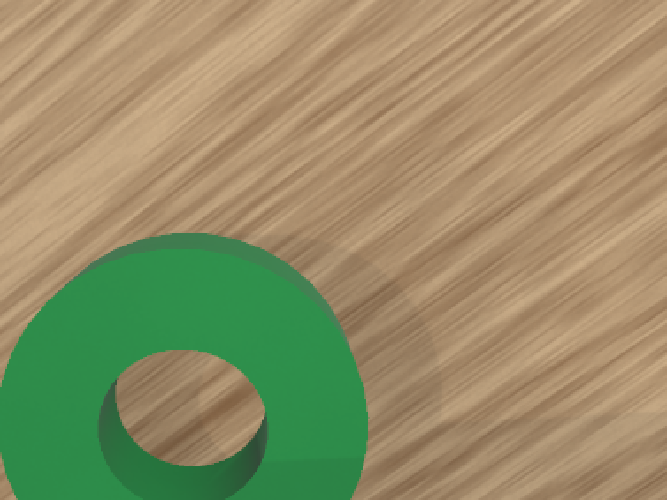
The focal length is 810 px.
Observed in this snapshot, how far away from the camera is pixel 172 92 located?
158 millimetres

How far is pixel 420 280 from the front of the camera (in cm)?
16.9

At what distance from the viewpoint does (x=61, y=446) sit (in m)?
0.149

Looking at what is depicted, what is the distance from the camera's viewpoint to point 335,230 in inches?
6.53

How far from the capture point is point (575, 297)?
17.3 centimetres

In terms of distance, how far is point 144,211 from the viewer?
0.162 m

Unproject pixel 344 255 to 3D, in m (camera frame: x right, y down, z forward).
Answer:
(0.002, 0.001, 0.167)

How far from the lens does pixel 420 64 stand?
0.530 feet

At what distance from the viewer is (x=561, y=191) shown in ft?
0.553

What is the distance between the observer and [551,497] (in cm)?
18.0
